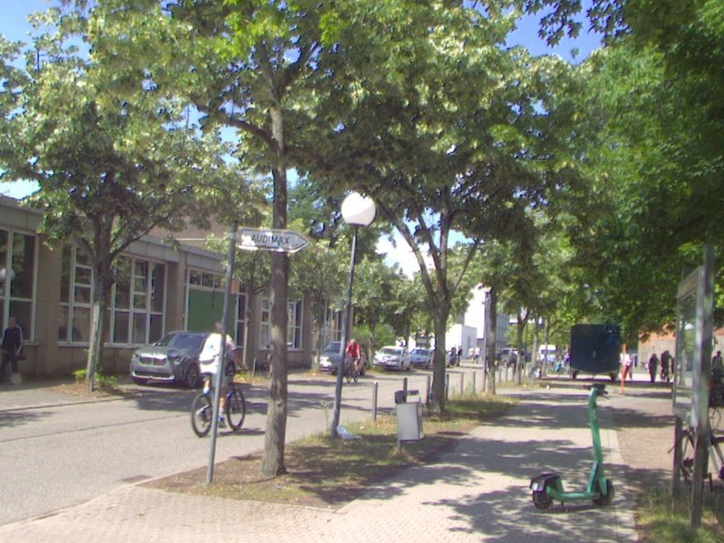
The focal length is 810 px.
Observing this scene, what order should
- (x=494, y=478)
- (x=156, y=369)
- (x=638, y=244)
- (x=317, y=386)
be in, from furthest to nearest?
(x=317, y=386) > (x=638, y=244) > (x=156, y=369) > (x=494, y=478)

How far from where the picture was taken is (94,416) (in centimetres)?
1458

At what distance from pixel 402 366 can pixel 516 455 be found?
3748cm

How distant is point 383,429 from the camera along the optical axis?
14709mm

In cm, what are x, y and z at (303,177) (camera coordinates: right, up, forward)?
(-65, 97, 879)

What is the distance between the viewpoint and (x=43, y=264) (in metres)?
22.8

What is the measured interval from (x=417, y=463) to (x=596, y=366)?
3658 centimetres

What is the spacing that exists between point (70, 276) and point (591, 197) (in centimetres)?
1546

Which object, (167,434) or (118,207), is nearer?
(167,434)

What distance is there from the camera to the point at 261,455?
34.8 ft

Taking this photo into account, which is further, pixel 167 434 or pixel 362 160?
pixel 167 434

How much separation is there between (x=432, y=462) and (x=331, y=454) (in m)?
1.36

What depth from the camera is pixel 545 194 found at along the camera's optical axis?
1792 cm

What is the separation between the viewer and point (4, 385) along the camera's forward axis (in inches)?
766

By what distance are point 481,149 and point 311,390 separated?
13225mm

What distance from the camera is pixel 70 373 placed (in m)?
24.1

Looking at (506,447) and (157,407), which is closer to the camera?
(506,447)

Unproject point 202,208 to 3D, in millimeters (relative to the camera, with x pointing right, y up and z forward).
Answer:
(-3623, 1390, 18120)

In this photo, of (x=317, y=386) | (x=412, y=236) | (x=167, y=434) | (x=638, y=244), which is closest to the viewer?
(x=167, y=434)

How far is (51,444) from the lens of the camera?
10.7m

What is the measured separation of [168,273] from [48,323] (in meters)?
7.87

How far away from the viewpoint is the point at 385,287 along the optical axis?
45.9 meters

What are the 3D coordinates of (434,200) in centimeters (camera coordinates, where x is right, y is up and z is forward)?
(170, 164, 2020)
